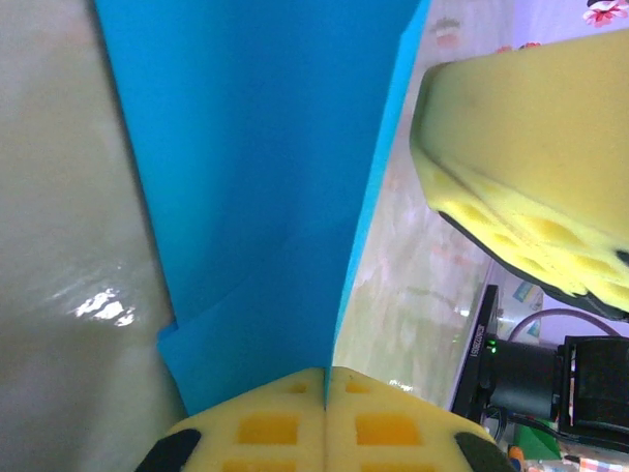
Tell me if the point at (599, 376) is farther away than the point at (18, 58). Answer: Yes
What's the range from the camera to the point at (558, 331)? Answer in a sentence. Answer: I'd estimate 19.8 in.
From this vantage point, how far off is the paper plane located at (260, 174)? Tell me briefly. Answer: Close to 2.3 in.
Between the point at (328, 62) and the point at (560, 252), which is further from where the shot was taken? Answer in a sentence. Answer: It would be the point at (560, 252).
From the camera, how far is the point at (230, 205)? Tell me briefly. Answer: Estimated at 2.4 in.
Depth of the point at (145, 261) from the viewer? Tell me briefly. Answer: 2.5 in or so.
